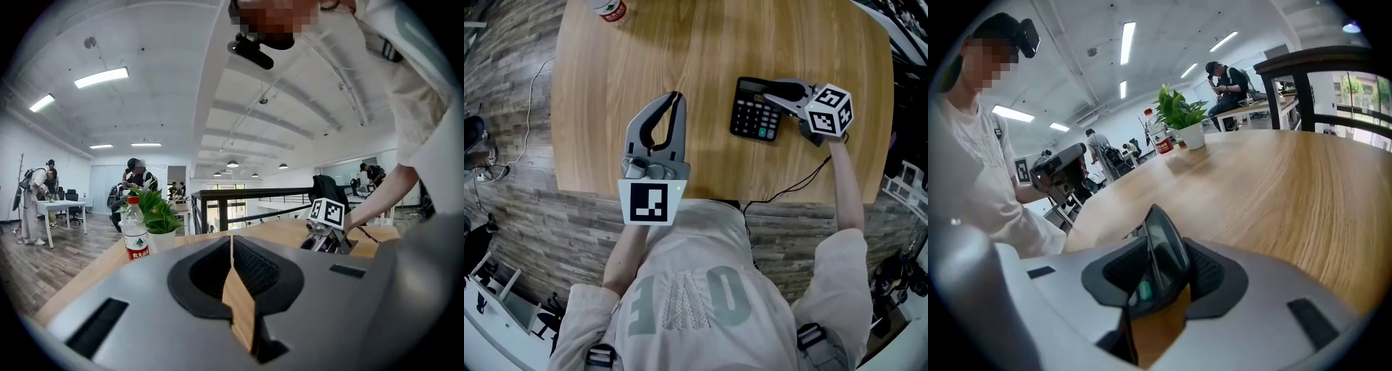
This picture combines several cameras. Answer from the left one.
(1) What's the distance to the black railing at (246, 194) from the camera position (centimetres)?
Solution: 86.4 centimetres
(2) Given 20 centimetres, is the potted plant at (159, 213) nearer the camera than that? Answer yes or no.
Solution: no
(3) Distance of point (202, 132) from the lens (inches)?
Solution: 75.9 inches
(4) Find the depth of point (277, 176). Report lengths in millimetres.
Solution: 6661 millimetres
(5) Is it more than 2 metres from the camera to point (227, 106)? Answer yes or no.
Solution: yes
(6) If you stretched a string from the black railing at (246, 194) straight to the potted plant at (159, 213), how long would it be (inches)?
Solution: 25.6 inches
